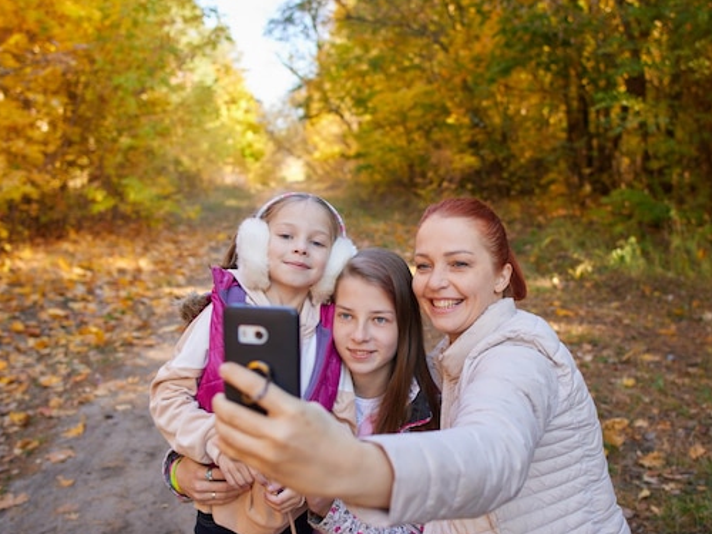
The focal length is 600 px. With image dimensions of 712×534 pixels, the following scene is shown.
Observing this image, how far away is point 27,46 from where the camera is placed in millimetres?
8281

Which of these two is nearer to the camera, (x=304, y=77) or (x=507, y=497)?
(x=507, y=497)

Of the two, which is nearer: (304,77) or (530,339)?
(530,339)

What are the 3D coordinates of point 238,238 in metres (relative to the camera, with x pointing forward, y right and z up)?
(2.28, -0.44, 0.11)

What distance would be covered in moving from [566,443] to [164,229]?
1343 cm

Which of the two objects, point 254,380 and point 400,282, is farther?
point 400,282

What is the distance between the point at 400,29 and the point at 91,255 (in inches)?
317

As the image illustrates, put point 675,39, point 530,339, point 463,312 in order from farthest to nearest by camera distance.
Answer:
point 675,39
point 463,312
point 530,339

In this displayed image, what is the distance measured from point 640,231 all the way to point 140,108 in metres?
9.31

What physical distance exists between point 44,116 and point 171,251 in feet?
10.7

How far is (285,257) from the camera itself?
2.21 meters

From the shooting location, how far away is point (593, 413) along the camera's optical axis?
5.57 ft

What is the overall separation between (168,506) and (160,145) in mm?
9900

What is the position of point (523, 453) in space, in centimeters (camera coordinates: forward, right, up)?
(117, 33, -37)

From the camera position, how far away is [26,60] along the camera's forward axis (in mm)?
7878

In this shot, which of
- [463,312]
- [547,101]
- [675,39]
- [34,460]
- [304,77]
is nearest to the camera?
[463,312]

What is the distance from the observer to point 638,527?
3.35 m

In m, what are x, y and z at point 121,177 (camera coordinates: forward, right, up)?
(12.51, -4.77, 1.83)

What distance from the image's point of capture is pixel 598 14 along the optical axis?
9.14 meters

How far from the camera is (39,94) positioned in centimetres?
902

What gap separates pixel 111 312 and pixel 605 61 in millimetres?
8416

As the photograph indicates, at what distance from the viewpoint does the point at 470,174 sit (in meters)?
14.6

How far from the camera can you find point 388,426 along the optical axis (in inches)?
85.4
